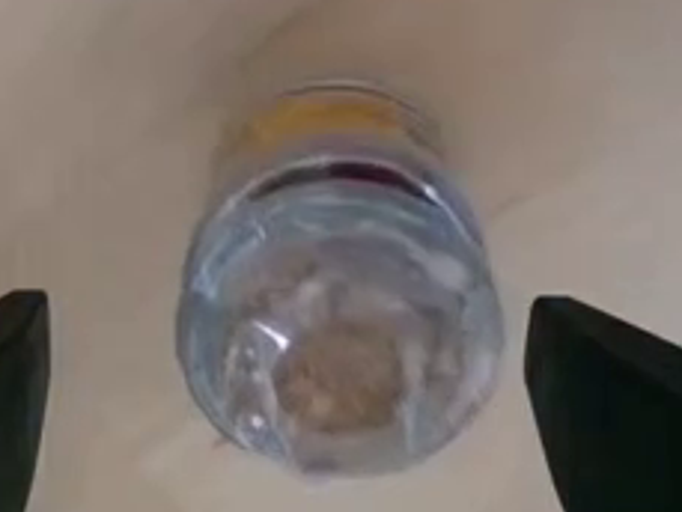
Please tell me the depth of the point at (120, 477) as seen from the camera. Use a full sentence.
The camera is separated from the point at (120, 477) by 187 millimeters.
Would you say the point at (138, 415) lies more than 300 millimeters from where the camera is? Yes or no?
No.
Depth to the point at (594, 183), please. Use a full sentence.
The camera is separated from the point at (594, 183) by 164 millimeters.
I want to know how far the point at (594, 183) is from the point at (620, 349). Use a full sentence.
Measured in 3D, the distance from the point at (594, 183) to the point at (620, 349) is 73 millimeters.
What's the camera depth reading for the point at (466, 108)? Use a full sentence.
Along the camera's viewing axis, the point at (466, 108) is 159 millimeters out.
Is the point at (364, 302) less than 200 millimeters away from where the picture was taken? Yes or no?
Yes.
